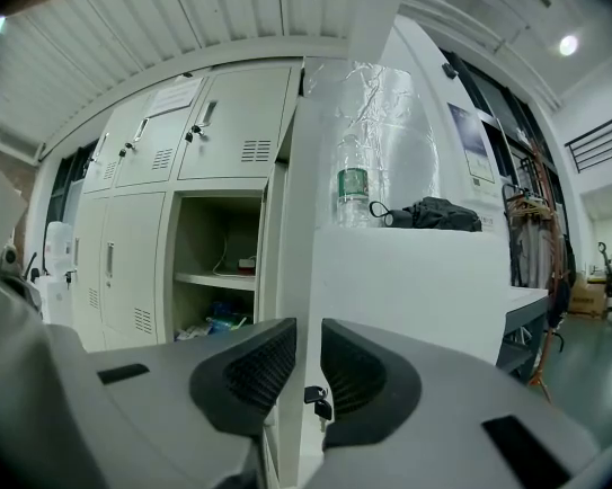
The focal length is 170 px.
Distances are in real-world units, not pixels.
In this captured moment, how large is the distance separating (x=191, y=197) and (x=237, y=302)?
0.478m

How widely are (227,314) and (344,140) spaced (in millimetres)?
670

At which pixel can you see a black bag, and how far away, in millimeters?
[431,215], 303 millimeters

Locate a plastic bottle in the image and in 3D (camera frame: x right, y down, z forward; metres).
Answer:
(352, 194), at (0.087, -0.094, 0.304)

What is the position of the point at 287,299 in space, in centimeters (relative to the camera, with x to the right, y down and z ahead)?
(-1.3, 3.8, 11.6)

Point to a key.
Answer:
(316, 398)

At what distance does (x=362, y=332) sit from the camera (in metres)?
0.090

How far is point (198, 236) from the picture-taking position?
19.01 inches

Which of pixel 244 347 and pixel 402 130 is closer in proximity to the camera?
pixel 244 347

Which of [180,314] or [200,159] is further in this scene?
[180,314]

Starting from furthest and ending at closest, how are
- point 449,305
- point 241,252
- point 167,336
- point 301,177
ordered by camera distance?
point 241,252 > point 167,336 > point 449,305 > point 301,177

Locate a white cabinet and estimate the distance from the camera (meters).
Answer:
[402, 292], 0.267 meters

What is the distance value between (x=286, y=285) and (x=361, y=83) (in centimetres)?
67.7

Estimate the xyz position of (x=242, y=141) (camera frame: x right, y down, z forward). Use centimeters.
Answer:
(-15.9, -25.7, 37.2)

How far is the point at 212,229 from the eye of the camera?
0.559 metres

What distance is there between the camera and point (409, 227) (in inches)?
11.82

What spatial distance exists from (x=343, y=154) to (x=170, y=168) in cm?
45.6

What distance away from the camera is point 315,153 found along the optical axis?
12.3 centimetres

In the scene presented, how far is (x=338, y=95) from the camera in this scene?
1.362ft

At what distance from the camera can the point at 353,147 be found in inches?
13.40

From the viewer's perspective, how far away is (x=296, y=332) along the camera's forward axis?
11.5 cm
